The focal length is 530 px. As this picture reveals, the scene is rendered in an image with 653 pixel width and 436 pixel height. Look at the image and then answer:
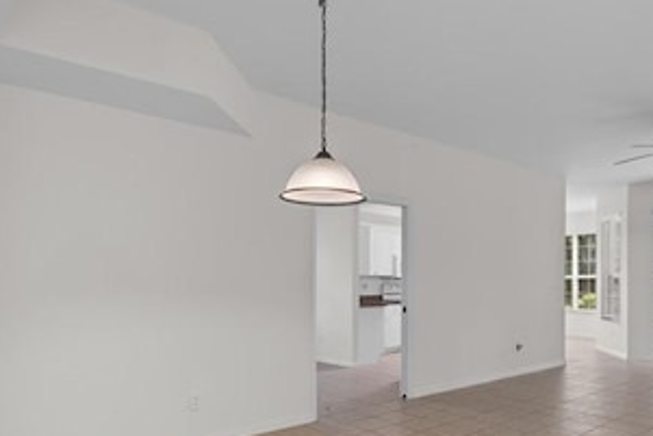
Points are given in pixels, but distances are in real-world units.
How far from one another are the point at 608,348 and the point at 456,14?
25.5 feet

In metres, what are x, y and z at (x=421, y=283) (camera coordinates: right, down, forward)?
(1.08, 0.76, 5.72)

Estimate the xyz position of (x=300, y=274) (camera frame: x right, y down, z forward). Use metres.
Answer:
(-0.20, 0.54, 4.68)

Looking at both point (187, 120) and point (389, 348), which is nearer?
point (187, 120)

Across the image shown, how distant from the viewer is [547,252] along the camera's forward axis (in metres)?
7.54

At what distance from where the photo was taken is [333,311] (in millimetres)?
8003

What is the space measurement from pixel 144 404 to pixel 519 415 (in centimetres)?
330

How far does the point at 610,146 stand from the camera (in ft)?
20.1

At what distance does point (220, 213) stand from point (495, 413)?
3122 mm

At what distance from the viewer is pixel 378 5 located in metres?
3.22

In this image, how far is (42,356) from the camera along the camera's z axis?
344cm

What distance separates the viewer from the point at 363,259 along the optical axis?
9.16m

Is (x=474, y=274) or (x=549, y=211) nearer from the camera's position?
(x=474, y=274)

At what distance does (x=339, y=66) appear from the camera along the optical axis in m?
4.10

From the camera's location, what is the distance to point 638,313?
782 centimetres

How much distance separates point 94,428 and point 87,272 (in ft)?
3.45

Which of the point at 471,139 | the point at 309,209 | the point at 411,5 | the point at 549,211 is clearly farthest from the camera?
the point at 549,211

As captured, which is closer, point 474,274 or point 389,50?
point 389,50

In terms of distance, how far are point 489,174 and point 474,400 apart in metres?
2.91

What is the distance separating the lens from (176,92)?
3603 mm

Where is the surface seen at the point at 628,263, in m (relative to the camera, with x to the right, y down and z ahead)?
(4.85, 0.76, 8.05)

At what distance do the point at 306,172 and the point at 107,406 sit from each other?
2223mm

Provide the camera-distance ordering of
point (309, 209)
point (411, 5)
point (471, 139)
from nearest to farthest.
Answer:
point (411, 5) → point (309, 209) → point (471, 139)
